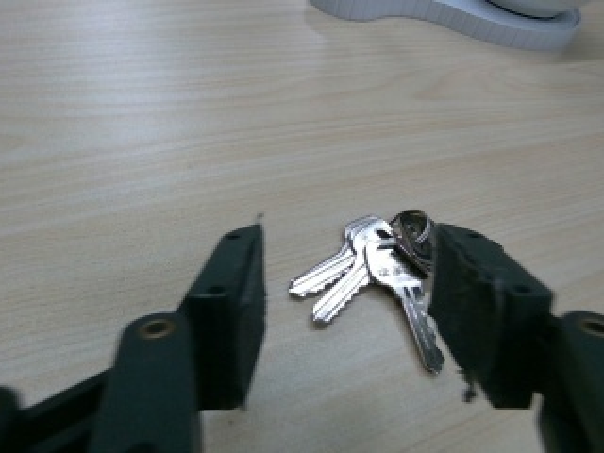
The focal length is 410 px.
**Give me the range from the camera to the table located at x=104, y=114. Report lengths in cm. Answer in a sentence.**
The camera is 19.3 cm from the table located at x=104, y=114.

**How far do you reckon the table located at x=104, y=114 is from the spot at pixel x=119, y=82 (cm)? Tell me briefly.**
Approximately 2.7 cm.

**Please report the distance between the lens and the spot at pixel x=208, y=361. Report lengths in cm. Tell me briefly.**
Close to 7.3 cm.

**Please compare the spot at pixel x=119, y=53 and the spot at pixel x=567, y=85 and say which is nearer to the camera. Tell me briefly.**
The spot at pixel x=119, y=53, I think.

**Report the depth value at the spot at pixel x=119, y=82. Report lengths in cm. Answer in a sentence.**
I'd say 21.0 cm.

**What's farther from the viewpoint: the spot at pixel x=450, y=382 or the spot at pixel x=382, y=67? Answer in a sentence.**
The more distant is the spot at pixel x=382, y=67.

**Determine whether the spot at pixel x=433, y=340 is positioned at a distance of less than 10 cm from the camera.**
No.

